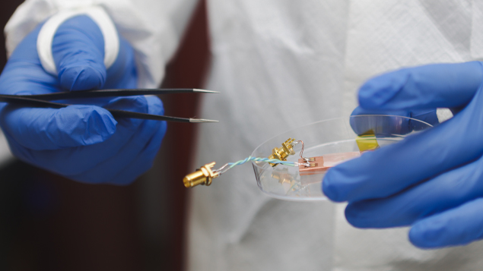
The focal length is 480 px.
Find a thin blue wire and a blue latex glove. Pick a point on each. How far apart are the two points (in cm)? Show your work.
Thin blue wire: at (259, 160), depth ≈ 26.7 cm
Blue latex glove: at (482, 158), depth ≈ 22.7 cm
Gap in the image plane ≈ 10.9 cm
Depth gap = 26.7 - 22.7 = 4.0 cm
Straight-line distance = √(gap in the image plane² + depth gap²) = √(10.9² + 4.0²) = 11.6 cm
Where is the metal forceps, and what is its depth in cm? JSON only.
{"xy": [91, 95], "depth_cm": 28.0}
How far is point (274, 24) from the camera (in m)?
0.359
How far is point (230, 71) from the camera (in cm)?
38.6
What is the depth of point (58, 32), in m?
0.327
